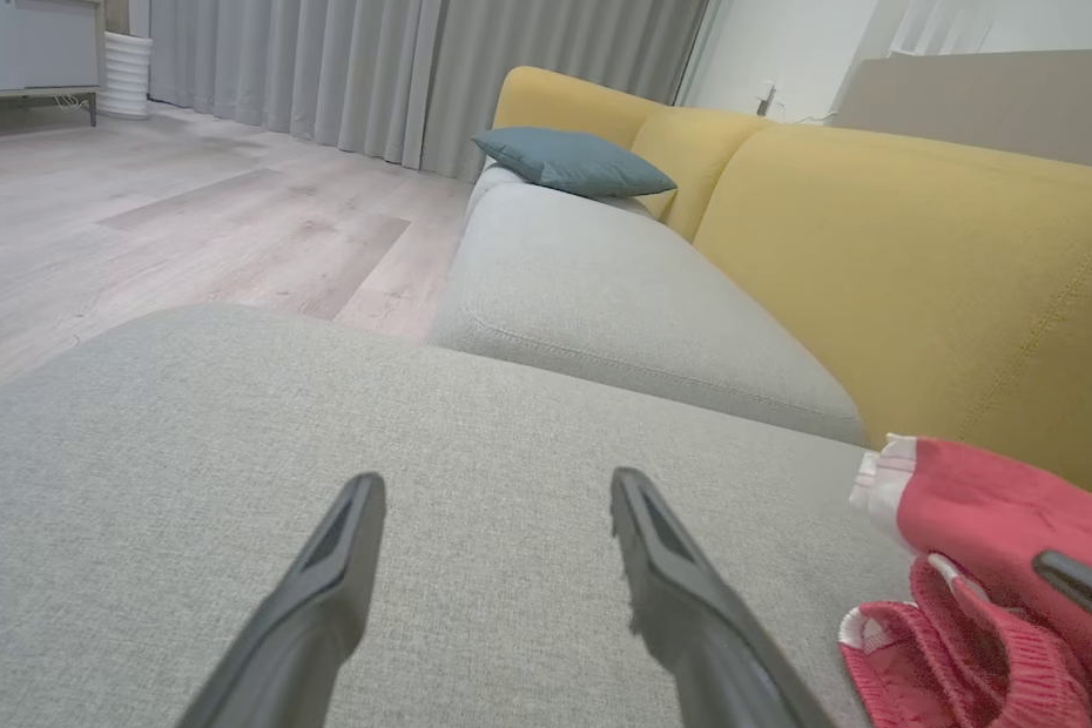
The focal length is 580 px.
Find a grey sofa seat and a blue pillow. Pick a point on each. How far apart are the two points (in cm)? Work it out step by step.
Grey sofa seat: at (637, 307), depth ~ 74.5 cm
Blue pillow: at (573, 162), depth ~ 161.8 cm
Gap across the image ~ 61.5 cm
Depth gap = 161.8 - 74.5 = 87.3 cm
Distance = sqrt(gap across the image**2 + depth gap**2) = sqrt(61.5**2 + 87.3**2) = 106.8 cm
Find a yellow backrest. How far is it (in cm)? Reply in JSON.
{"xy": [976, 274], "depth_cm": 65.5}
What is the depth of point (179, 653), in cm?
20.3
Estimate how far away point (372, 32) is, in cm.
315.8
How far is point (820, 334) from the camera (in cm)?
91.8
